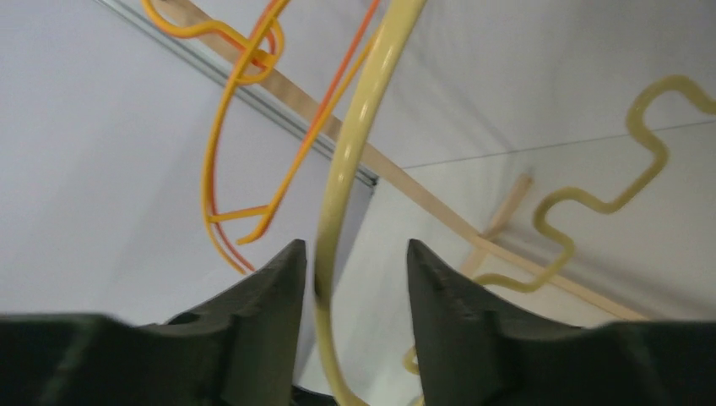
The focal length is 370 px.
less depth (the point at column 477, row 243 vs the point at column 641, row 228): The point at column 641, row 228
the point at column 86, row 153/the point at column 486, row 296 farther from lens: The point at column 86, row 153
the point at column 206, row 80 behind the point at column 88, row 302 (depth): 13.2 centimeters
